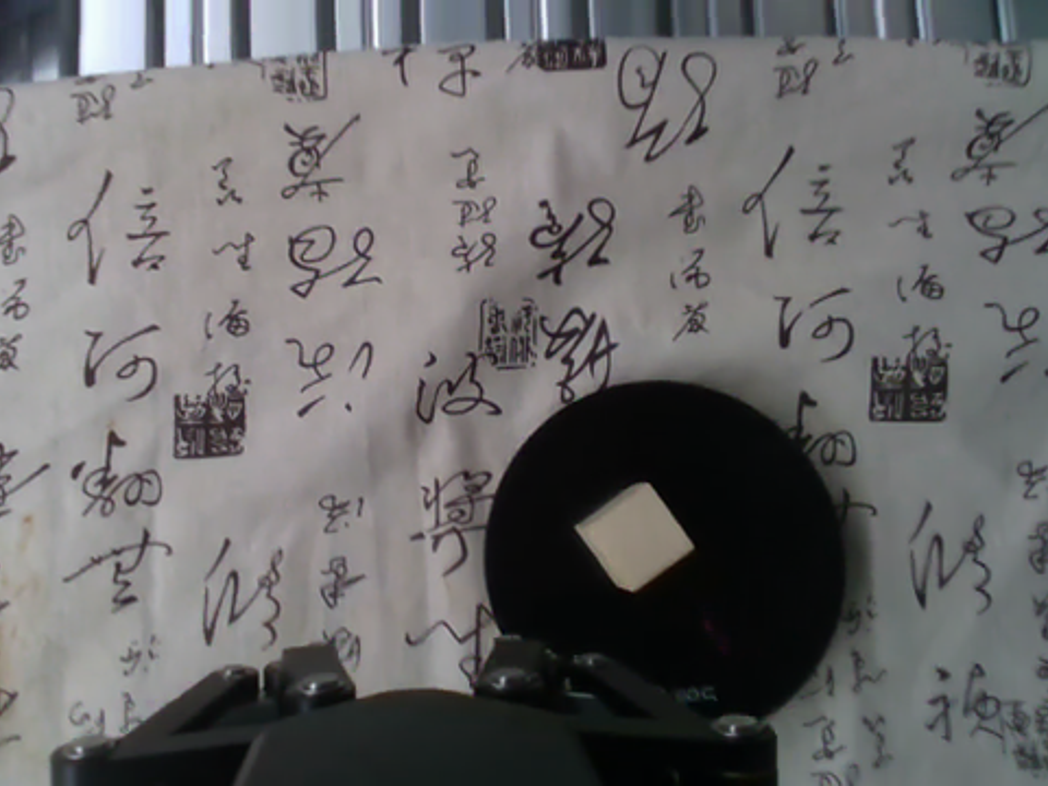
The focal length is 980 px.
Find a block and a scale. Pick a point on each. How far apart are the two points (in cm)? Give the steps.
Block: at (632, 536), depth ≈ 38.3 cm
Scale: at (754, 612), depth ≈ 40.8 cm
Difference across the image ≈ 6.6 cm
Depth difference = 40.8 - 38.3 = 2.5 cm
Distance = √(difference across the image² + depth difference²) = √(6.6² + 2.5²) = 7.1 cm
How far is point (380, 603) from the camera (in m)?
0.42
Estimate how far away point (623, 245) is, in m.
0.44
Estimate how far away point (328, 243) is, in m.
0.44
